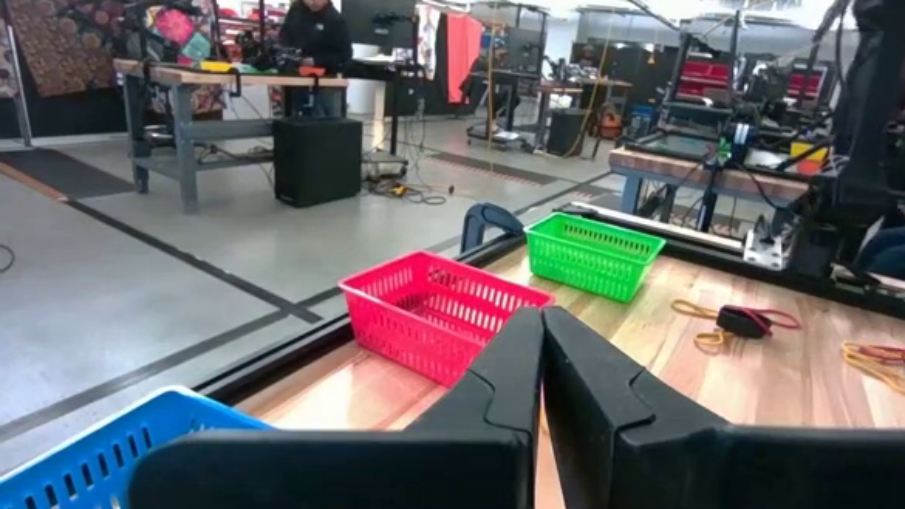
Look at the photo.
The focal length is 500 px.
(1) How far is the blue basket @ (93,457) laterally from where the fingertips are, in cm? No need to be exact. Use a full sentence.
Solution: The left-right offset of the blue basket @ (93,457) with respect to the end effector is 20cm to the left.
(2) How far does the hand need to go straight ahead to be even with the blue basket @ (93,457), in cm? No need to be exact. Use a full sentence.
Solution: The approach depth from the fingertips to the blue basket @ (93,457) is about 9cm.
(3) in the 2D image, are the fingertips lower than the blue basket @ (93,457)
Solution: No.
